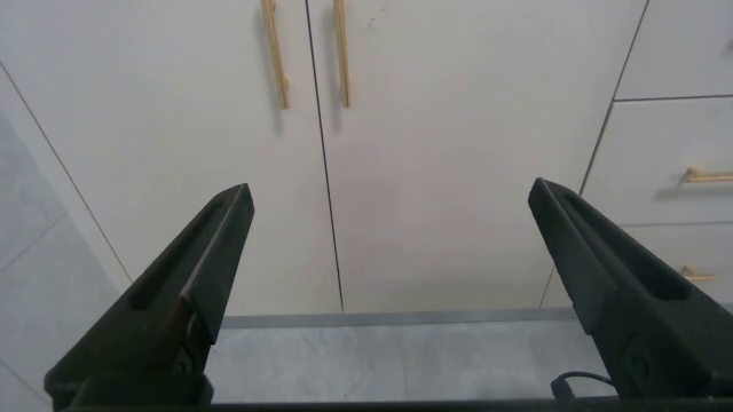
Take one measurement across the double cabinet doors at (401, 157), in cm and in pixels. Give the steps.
Real span ≈ 78.5 cm
Edge pixels: (58, 157), (590, 157)
Span in the image = 590 - 58 = 532 px
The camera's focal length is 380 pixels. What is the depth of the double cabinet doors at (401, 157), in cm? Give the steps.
Distance = focal length · real span / span in the image = 380 · 78.5 / 532 = 56.1 cm
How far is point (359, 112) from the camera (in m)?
0.508
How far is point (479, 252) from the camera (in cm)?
66.4
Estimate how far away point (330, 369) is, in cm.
77.3
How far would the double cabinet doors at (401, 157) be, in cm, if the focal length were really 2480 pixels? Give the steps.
Distance = focal length · real span / span in the image = 2480 · 78.5 / 532 = 365.9 cm
